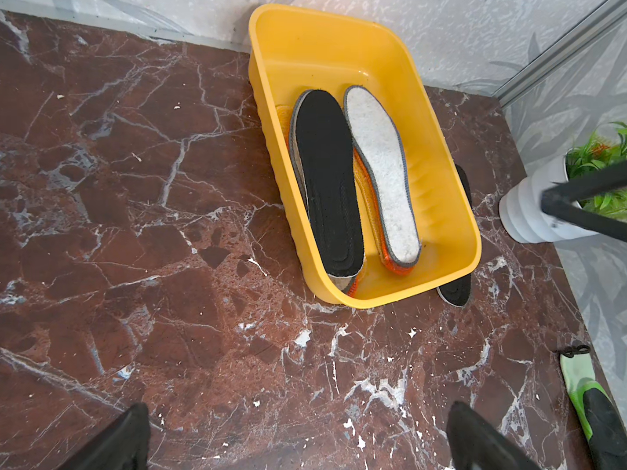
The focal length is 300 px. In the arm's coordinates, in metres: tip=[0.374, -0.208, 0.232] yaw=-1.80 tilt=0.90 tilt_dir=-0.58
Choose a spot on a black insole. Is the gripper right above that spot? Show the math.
Black insole: at (321, 132)
Where the gripper would land: (211, 386)
Gap right in the picture: about 0.101 m
Gap up in the picture: about 0.275 m
Picture right, in the arm's axes = (cos(yaw), sin(yaw)) = (cos(-1.80), sin(-1.80)) = (-0.227, -0.974)
Picture up, in the arm's axes = (-sin(yaw), cos(yaw)) = (0.974, -0.227)
Move = gap right * picture right + gap up * picture up = 0.101 * (-0.227, -0.974) + 0.275 * (0.974, -0.227) = (0.245, -0.161) m
New position = tip + move = (0.374, -0.208) + (0.245, -0.161) = (0.619, -0.369) m
Length of the move = sqrt(0.245^2 + (-0.161)^2) = 0.293 m
Lined up (within 0.02 m)? 0.293 >= 0.02, so no
